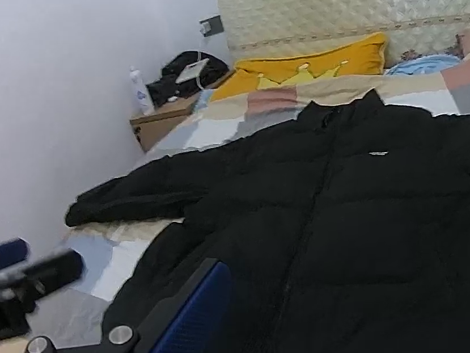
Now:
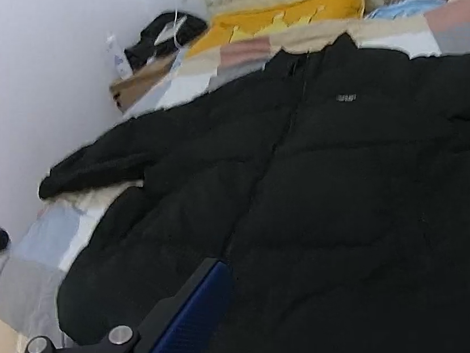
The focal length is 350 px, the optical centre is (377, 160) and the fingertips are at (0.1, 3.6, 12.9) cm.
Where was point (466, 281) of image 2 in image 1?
out of view
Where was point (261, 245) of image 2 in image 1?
[316, 281]
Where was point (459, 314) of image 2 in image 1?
out of view
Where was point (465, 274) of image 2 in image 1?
out of view
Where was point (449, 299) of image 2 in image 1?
out of view
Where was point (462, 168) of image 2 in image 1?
out of view
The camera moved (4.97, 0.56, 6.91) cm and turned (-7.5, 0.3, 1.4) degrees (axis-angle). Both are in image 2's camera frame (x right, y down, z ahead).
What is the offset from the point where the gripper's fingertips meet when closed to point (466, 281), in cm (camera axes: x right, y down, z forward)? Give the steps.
In image 1: out of view, so can't triangulate
Depth ~ 26.5 cm
Right of the camera ~ 7.2 cm
Down from the camera ~ 9.8 cm
Offset = (right, down, depth) - fingertips = (7.2, 9.8, 26.5) - (0.1, 3.6, 12.9) = (7.1, 6.2, 13.6) cm
Between the fingers? no
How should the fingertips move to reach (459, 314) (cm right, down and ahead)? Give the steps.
In image 1: out of view, so can't triangulate
Depth ~ 24.3 cm
Right of the camera ~ 6.2 cm
Down from the camera ~ 11.7 cm
Offset = (right, down, depth) - fingertips = (6.2, 11.7, 24.3) - (0.1, 3.6, 12.9) = (6.1, 8.1, 11.4) cm
Between the fingers? no
